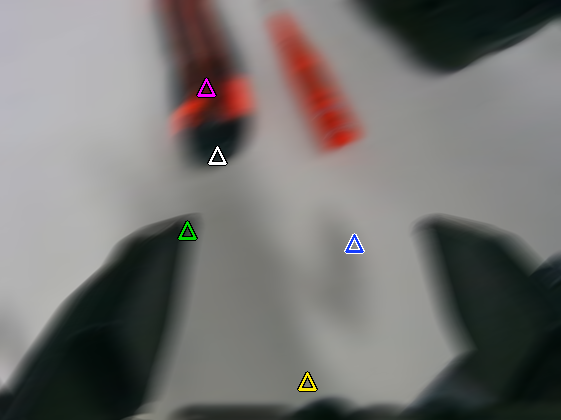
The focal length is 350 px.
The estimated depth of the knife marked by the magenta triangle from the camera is 18.1 cm.
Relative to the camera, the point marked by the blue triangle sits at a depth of 17.8 cm.
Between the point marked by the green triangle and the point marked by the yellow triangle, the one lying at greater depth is the point marked by the yellow triangle.
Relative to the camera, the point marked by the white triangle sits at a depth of 17.6 cm.
